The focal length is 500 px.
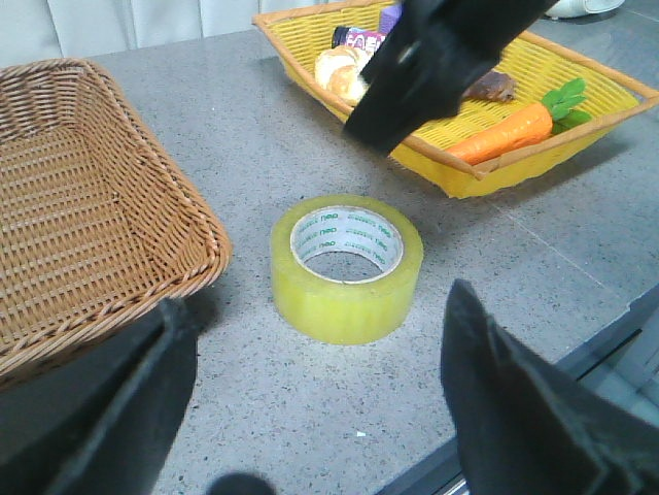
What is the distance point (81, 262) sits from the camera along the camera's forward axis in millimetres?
377

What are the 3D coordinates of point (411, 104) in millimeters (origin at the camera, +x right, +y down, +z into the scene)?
(44, -64, 272)

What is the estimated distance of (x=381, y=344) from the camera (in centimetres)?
35.7

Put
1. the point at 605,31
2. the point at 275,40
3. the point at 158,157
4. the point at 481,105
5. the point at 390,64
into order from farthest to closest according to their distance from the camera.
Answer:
the point at 605,31 → the point at 481,105 → the point at 275,40 → the point at 158,157 → the point at 390,64

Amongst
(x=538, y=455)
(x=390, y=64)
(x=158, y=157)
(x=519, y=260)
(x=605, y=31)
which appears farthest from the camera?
(x=605, y=31)

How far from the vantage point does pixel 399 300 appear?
34.2 centimetres

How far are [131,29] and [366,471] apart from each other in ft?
2.054

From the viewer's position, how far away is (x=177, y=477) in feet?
0.926

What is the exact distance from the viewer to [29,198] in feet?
1.407

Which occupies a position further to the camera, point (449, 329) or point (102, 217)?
point (102, 217)

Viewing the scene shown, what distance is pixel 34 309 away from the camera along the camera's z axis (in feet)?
1.129

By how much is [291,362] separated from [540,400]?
28.1 cm

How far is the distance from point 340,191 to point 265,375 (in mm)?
208

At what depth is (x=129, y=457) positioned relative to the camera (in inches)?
3.23

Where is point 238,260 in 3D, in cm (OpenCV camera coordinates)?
(-7.5, 2.9, 40.9)

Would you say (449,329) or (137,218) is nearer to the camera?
(449,329)

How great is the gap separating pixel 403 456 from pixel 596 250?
10.36 inches

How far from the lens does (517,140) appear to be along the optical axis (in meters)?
0.489

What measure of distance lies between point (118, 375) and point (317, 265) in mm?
333

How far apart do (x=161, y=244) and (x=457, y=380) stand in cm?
31.7

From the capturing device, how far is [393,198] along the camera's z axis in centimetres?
48.1

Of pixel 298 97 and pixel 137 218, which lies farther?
pixel 298 97

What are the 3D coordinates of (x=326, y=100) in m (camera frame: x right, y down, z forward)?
(-0.003, -0.126, 0.512)
